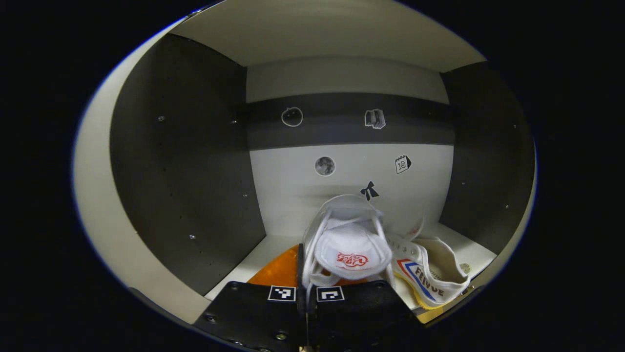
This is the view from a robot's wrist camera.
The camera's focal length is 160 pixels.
(1) i need the depth for the cabinet back wall at [293, 186]
Solution: about 12.8 inches
(2) How far do you reckon the point at [216, 229] is from the cabinet back wall at [293, 186]?
Solution: about 7.1 inches
(3) How far off is the grey cabinet shelf at [273, 247] from whoever took this picture?
Solution: about 12.3 inches
(4) What's the camera's distance to the point at [299, 92]?
Solution: about 10.5 inches
(5) What's the straight distance from the grey cabinet shelf at [273, 247] over to the point at [299, 92]?
Solution: about 14.8 inches
(6) Estimate how far the book sticker at [375, 118] lies from the calendar sticker at [402, 165] in the physical scene.
Solution: about 4.9 inches
